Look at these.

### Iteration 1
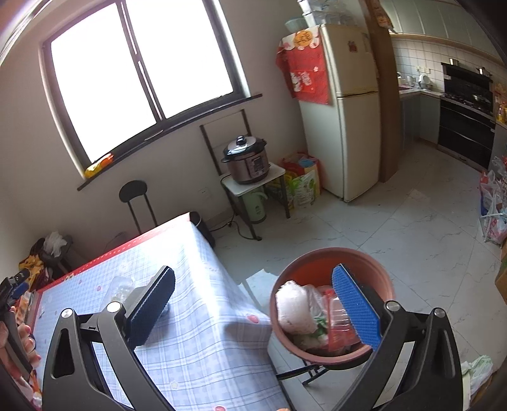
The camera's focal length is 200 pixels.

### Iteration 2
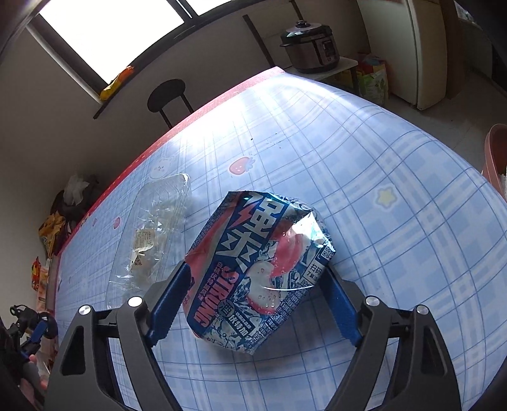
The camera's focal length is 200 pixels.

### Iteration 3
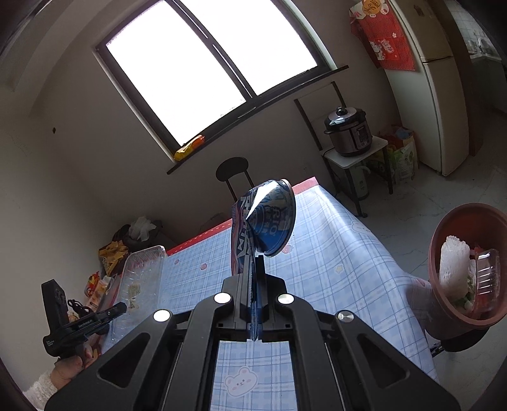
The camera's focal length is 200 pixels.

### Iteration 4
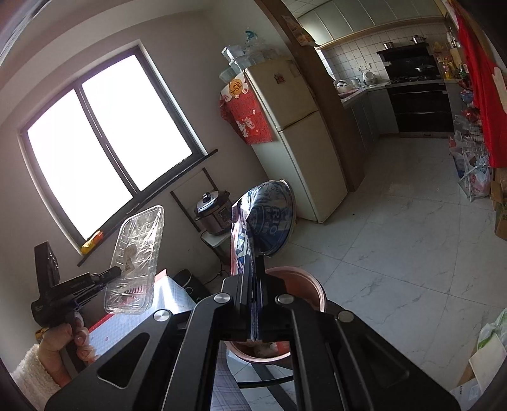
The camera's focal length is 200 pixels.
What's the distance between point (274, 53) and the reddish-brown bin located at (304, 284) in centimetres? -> That's roughly 156 cm.
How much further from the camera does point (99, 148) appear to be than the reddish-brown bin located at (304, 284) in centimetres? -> 76 cm, approximately.
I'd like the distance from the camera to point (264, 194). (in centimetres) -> The depth is 12 cm.
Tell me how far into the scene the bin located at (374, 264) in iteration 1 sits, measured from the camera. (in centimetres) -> Maybe 35 cm.
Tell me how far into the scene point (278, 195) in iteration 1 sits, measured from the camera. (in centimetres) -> Approximately 159 cm.
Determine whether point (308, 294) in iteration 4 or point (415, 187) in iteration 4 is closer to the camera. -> Point (308, 294) in iteration 4 is nearer.
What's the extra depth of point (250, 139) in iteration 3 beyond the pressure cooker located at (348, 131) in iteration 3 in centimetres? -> Estimated 36 cm.
